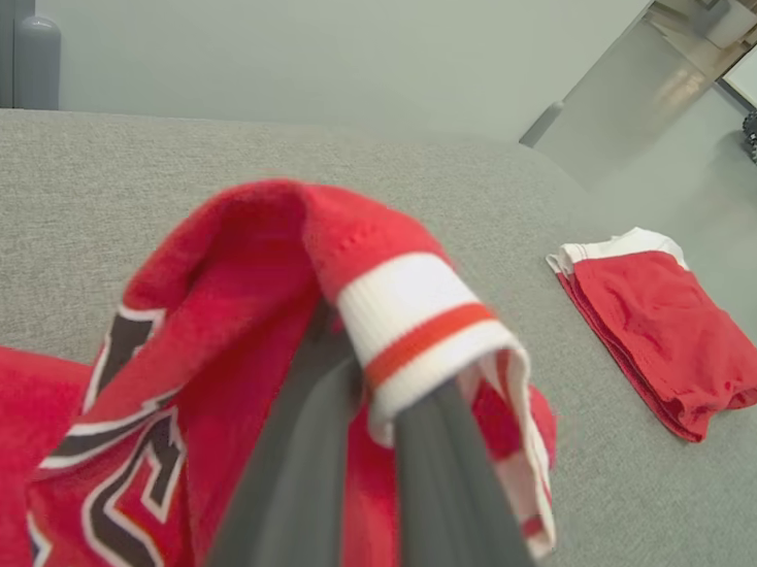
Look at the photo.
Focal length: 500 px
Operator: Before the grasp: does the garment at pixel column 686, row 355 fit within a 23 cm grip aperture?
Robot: yes
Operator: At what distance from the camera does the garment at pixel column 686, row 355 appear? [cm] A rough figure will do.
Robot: 36 cm
